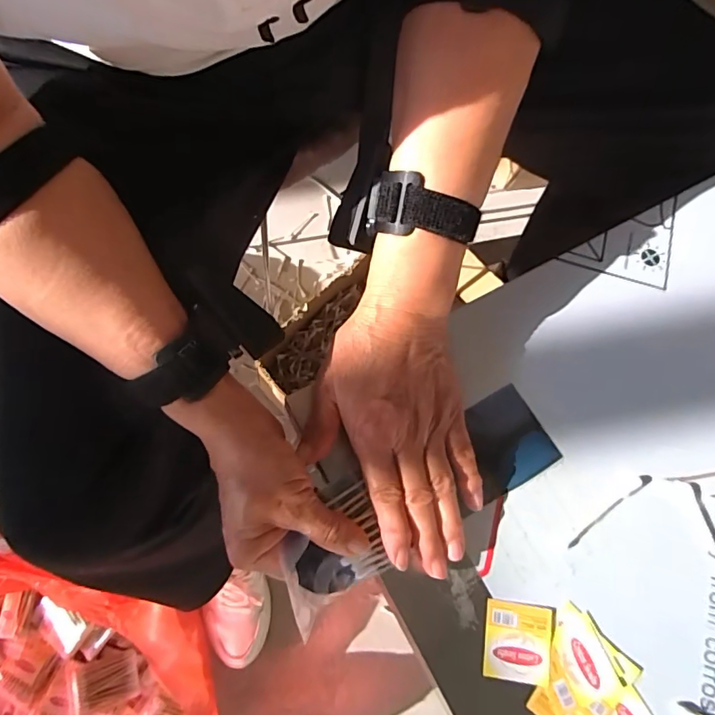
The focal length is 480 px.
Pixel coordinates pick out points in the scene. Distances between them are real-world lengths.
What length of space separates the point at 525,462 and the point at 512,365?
0.069 meters

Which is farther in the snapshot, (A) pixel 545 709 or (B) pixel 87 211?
(A) pixel 545 709

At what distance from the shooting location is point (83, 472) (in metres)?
0.272

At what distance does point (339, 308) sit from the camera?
74.0 cm

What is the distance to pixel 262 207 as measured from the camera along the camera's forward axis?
352mm

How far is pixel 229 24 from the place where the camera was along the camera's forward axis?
7.62 inches

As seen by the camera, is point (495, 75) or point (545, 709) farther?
point (545, 709)

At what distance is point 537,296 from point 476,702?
27.1 centimetres

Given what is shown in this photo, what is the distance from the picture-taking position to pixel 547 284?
377mm

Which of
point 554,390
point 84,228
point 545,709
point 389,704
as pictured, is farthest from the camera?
point 389,704

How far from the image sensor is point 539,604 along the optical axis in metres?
0.312

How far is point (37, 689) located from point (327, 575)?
52.4 cm

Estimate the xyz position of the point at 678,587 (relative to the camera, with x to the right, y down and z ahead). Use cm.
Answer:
(20.1, 14.8, 32.7)

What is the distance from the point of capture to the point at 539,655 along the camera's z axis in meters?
0.303

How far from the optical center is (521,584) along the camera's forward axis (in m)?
0.314

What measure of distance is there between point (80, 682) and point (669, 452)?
668mm

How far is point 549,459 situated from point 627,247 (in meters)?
0.177

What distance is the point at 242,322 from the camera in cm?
30.6

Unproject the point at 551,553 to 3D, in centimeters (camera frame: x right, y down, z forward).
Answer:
(12.2, 12.7, 32.2)

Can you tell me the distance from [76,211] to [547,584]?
35.4cm

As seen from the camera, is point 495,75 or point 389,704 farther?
point 389,704

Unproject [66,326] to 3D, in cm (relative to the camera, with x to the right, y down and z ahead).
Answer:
(-15.9, -1.7, 24.4)

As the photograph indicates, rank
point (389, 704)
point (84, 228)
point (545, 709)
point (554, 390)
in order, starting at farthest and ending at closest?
point (389, 704)
point (554, 390)
point (545, 709)
point (84, 228)
